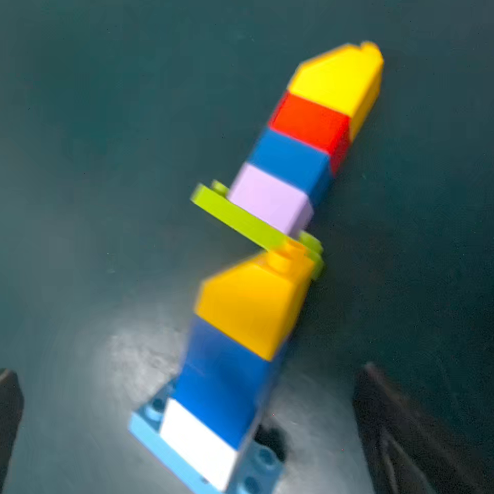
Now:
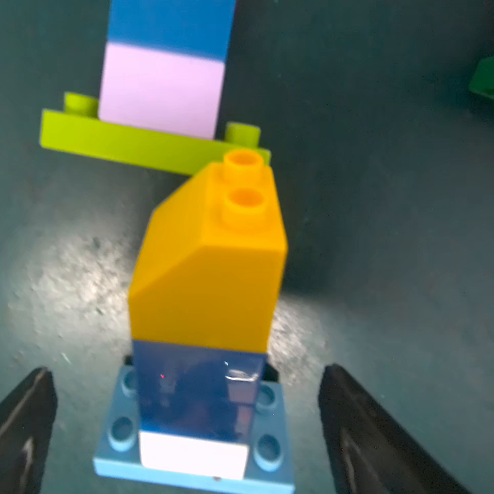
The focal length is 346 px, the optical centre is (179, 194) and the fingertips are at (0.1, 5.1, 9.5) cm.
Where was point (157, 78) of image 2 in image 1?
[267, 190]
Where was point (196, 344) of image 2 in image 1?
[230, 335]
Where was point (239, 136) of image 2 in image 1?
[305, 240]
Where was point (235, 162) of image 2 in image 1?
[290, 244]
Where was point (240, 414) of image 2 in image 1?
[243, 422]
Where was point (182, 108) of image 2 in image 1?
[275, 211]
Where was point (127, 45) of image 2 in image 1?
[257, 167]
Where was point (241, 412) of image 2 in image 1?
[245, 420]
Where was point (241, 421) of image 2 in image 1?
[242, 435]
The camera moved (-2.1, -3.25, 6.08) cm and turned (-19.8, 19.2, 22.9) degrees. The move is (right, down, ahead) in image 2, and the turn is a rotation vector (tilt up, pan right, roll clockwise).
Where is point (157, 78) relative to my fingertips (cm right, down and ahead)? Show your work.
In image 1: (267, 190)
Lens distortion: small
Without the rotation = (267, 190) rotated by (19.8, -19.2, -22.9) degrees = (119, 56)
Shift in x = 119 − 157 = -38 px
Pixels from centre = 119 − 179 = -60 px
Depth = (focal length × move right − pixels from centre × move ahead) ÷ shift = (346 × (-2.1) − (-60) × 6.08) ÷ (-38) = (-726.6 − (-364.8)) ÷ (-38) = -361.8 ÷ (-38) = 9.5 cm
Right of the camera ≈ -0.6 cm
Down from the camera ≈ -3.0 cm
Offset = (right, down, depth) − fingertips = (-0.6, -3.0, 9.5) − (0.1, 5.1, 9.5) = (-0.7, -8.1, 0.0) cm
Between the fingers? no
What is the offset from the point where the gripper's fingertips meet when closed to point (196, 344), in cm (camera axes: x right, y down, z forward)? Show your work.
In image 1: (230, 335)
Lens distortion: small
Without the rotation = (230, 335) rotated by (19.8, -19.2, -22.9) degrees = (140, 204)
Shift in y = 204 − 344 = -140 px
Pixels from centre = 204 − 194 = 10 px
Depth = (focal length × move down − pixels from centre × move ahead) ÷ shift = (346 × (-3.25) − 10 × 6.08) ÷ (-140) = (-1124.5 − 60.8) ÷ (-140) = -1185.3 ÷ (-140) = 8.5 cm
Right of the camera ≈ 0.4 cm
Down from the camera ≈ 3.4 cm
Offset = (right, down, depth) − fingertips = (0.4, 3.4, 8.5) − (0.1, 5.1, 9.5) = (0.3, -1.7, -1.0) cm
Between the fingers? no
